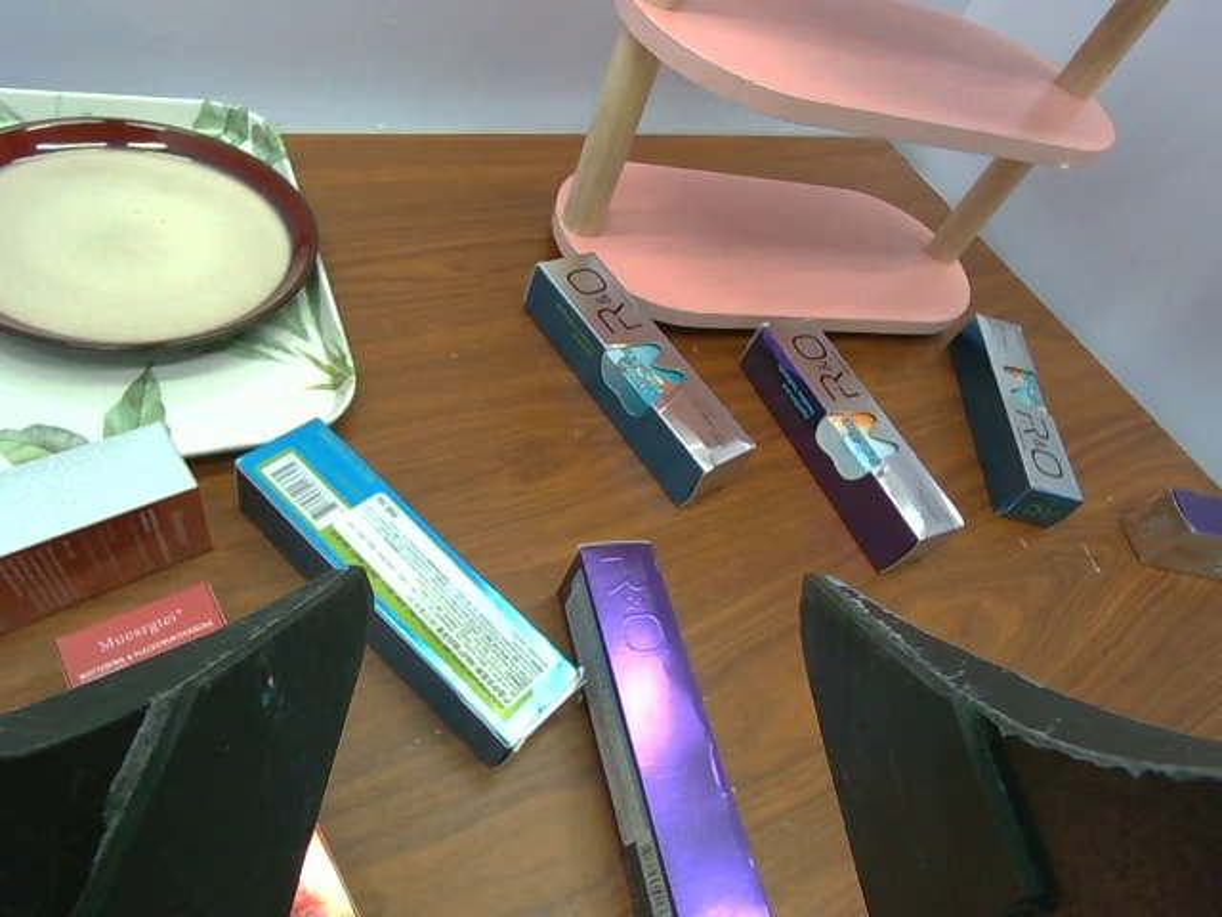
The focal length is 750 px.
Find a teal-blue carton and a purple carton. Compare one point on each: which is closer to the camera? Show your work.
Teal-blue carton: at (447, 631), depth ≈ 33.4 cm
Purple carton: at (690, 864), depth ≈ 30.1 cm
Depths: 30.1 < 33.4
Closer to the camera: purple carton
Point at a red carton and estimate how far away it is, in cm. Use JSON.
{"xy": [146, 631], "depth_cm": 29.5}
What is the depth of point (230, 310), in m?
0.429
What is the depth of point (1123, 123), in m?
0.733
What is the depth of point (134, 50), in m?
0.506
